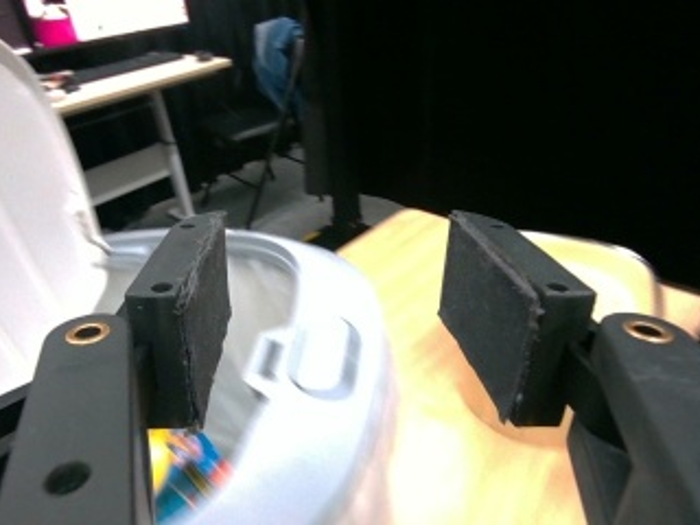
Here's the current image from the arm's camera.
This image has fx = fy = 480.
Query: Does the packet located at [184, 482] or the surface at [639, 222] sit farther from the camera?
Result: The surface at [639, 222].
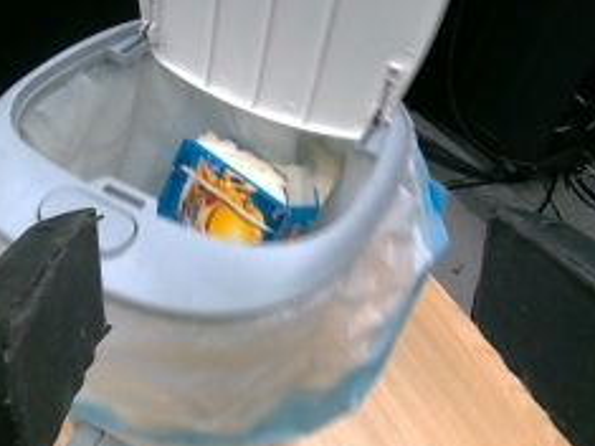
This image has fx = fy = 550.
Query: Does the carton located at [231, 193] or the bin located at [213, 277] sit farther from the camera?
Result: The carton.
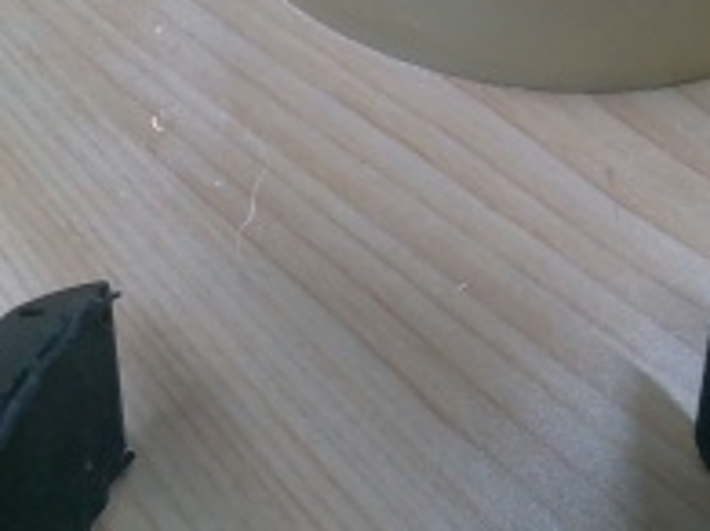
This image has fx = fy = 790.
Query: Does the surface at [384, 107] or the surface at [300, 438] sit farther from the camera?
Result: The surface at [384, 107].
